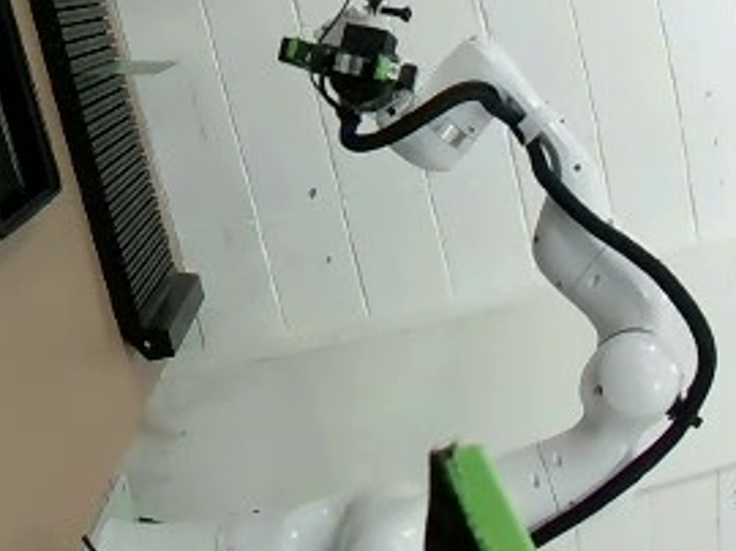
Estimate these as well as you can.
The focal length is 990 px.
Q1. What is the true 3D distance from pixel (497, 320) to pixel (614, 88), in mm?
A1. About 559 millimetres.

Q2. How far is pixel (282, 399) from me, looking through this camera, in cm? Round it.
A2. About 216 centimetres.

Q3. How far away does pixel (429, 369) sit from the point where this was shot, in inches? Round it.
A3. About 85 inches.

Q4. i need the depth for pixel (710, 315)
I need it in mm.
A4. About 2165 millimetres.

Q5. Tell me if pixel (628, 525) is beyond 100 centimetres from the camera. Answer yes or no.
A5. Yes.

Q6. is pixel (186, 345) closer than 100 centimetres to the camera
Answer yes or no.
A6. No.

